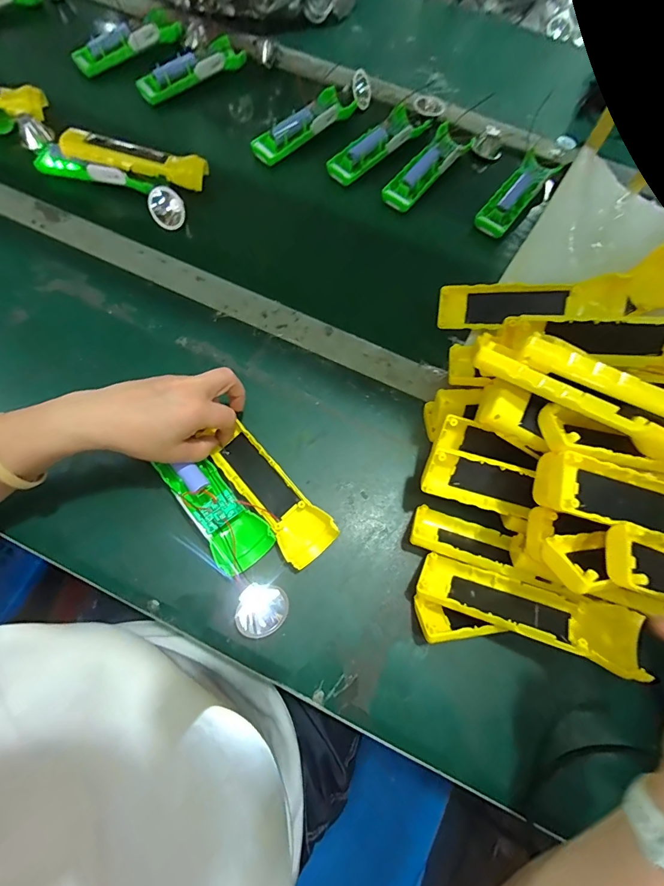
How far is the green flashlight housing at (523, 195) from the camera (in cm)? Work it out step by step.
Endpoints: (542, 164), (482, 233)
Physical size: about 12.1 cm
Apparent size = sqrt((542 - 482)^2 + (233 - 164)^2) = 91 px
Focal length: about 400 px
Distance from the camera = focal length * physical size / apparent size = 400 * 12.1 / 91 = 53.2 cm
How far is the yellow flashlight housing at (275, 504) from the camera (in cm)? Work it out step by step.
Endpoints: (221, 449), (321, 554)
Physical size: about 13.4 cm
Apparent size = sqrt((321 - 221)^2 + (554 - 449)^2) = 145 px
Distance from the camera = focal length * physical size / apparent size = 400 * 13.4 / 145 = 37.0 cm
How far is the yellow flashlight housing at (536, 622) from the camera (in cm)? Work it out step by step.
Endpoints: (415, 608), (654, 677)
Physical size: about 19.9 cm
Apparent size = sqrt((654 - 415)^2 + (677 - 608)^2) = 249 px
Distance from the camera = focal length * physical size / apparent size = 400 * 19.9 / 249 = 32.0 cm
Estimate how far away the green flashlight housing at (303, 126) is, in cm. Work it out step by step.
Endpoints: (259, 161), (350, 97)
Physical size: about 15.5 cm
Apparent size = sqrt((350 - 259)^2 + (161 - 97)^2) = 111 px
Distance from the camera = focal length * physical size / apparent size = 400 * 15.5 / 111 = 55.9 cm
